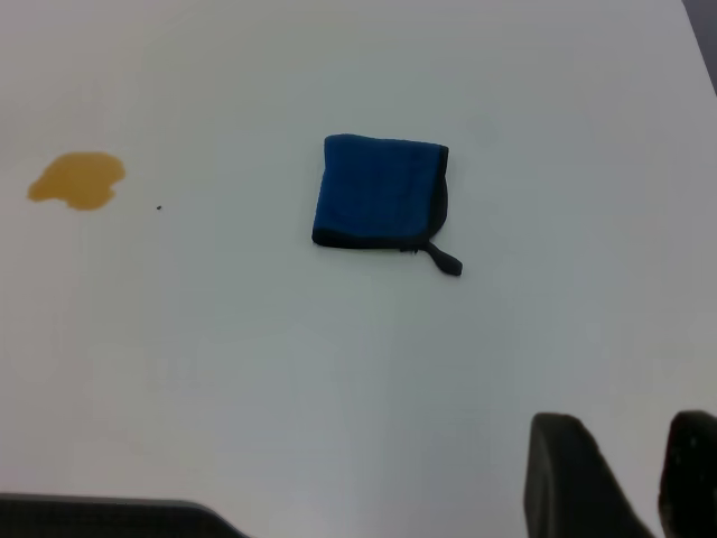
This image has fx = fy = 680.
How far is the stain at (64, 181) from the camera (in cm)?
58.0
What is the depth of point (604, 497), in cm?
9.5
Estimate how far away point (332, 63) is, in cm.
67.8
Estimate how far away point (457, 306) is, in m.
0.534
